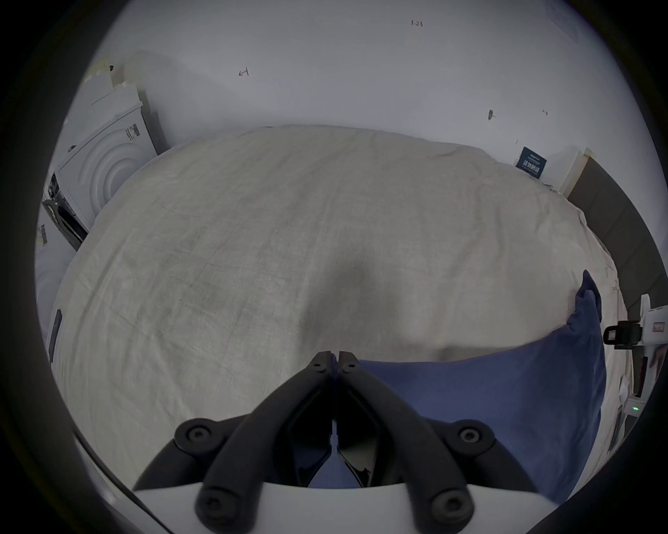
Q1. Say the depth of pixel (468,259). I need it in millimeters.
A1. ~240 mm

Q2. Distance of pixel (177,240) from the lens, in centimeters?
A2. ~25.8 cm

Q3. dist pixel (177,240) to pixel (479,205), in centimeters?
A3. ~56.4 cm

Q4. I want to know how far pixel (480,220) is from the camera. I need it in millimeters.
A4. ~292 mm

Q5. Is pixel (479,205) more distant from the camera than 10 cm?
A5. yep

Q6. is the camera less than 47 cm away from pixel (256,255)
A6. yep

